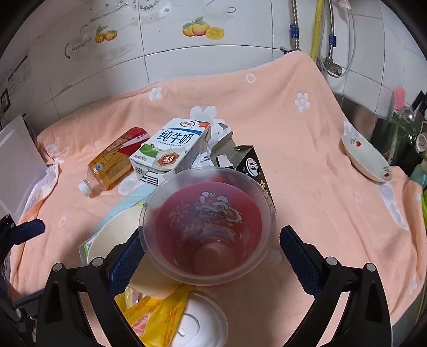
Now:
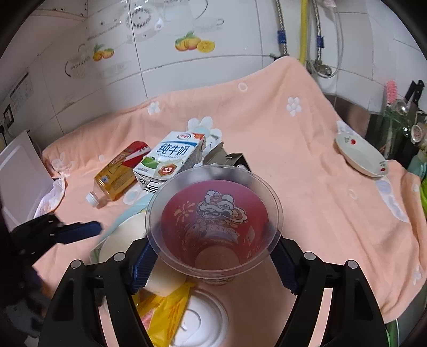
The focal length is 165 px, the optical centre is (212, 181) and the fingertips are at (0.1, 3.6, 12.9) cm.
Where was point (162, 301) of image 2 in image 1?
[158, 305]
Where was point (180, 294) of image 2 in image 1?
[177, 298]
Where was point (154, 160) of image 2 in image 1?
[154, 148]
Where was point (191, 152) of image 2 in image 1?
[195, 141]
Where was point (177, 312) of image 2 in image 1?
[174, 317]
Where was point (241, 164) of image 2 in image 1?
[250, 158]
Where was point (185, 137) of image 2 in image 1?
[189, 124]
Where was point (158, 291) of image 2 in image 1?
[153, 293]
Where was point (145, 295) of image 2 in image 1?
[139, 297]
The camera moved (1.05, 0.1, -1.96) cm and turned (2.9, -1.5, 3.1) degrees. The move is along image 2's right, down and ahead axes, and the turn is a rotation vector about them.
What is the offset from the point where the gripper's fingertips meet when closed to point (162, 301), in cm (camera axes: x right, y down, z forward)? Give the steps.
Match in image 1: (158, 305)
Lens distortion: too large to triangulate
Depth ≈ 13.1 cm
Right of the camera ≈ -5.2 cm
Down from the camera ≈ 12.4 cm
From the fingertips = (right, down, depth) - fingertips = (-5.2, 12.4, 13.1) - (0.1, 3.6, 12.9) = (-5.3, 8.8, 0.2) cm
Between the fingers? no
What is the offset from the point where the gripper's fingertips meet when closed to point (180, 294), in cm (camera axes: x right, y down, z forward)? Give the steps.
Match in image 1: (177, 298)
Lens distortion: too large to triangulate
Depth ≈ 13.9 cm
Right of the camera ≈ -3.4 cm
Down from the camera ≈ 11.7 cm
From the fingertips = (right, down, depth) - fingertips = (-3.4, 11.7, 13.9) - (0.1, 3.6, 12.9) = (-3.5, 8.1, 1.0) cm
Between the fingers? no
